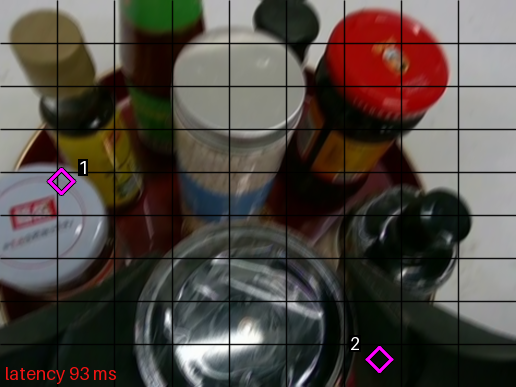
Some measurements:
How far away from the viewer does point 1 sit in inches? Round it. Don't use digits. Eight inches
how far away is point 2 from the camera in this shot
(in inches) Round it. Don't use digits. Four inches
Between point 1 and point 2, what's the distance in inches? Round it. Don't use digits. Seven inches
